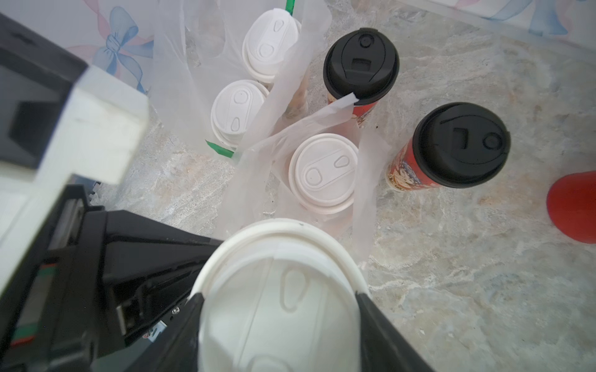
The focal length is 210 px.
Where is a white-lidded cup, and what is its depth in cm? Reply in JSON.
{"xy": [239, 101], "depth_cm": 27.2}
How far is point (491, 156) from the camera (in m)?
0.21
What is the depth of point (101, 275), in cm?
9.5
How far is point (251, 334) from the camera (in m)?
0.09
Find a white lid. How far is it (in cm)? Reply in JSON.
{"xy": [321, 176], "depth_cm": 24.7}
